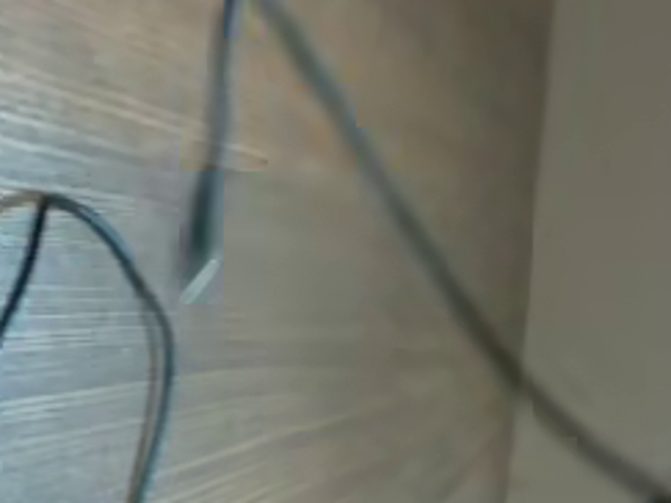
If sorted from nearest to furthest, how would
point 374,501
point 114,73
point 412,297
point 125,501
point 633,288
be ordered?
point 114,73 < point 125,501 < point 374,501 < point 412,297 < point 633,288

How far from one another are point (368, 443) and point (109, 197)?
0.302 meters

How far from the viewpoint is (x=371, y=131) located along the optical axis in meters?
0.508

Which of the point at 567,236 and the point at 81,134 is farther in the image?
the point at 567,236

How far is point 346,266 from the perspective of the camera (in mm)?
489

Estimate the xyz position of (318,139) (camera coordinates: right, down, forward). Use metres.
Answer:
(-0.010, -0.053, 0.442)

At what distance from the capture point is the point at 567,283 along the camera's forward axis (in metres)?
0.915

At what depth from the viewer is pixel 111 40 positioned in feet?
0.940

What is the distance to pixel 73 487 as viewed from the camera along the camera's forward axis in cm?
27.9

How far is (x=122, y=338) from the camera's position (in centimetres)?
30.0

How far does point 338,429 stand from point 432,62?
247 millimetres

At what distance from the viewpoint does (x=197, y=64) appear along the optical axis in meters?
0.335

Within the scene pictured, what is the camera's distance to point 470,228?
2.355ft

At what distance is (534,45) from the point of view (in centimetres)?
86.8

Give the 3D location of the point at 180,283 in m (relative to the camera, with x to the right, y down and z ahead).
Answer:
(-0.059, 0.012, 0.333)

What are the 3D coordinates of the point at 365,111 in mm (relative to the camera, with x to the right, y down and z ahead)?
(14, -74, 497)

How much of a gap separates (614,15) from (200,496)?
710mm

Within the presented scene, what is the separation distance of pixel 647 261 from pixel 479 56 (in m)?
0.302

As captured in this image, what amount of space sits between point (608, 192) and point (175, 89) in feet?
2.166

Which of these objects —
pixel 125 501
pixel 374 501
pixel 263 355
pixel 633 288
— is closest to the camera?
pixel 125 501

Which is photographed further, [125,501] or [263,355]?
[263,355]

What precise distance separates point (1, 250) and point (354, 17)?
280 millimetres
